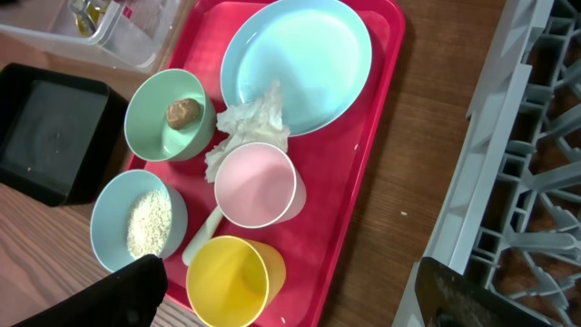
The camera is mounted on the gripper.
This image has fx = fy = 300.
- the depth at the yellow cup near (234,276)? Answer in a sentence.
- It's about 312 mm away.
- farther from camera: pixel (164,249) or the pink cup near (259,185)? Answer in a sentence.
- Pixel (164,249) is the farther one.
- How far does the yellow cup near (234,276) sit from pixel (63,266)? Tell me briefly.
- Around 282 mm.
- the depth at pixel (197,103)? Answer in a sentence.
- The depth is 387 mm.
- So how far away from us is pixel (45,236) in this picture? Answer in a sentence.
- That's 436 mm.
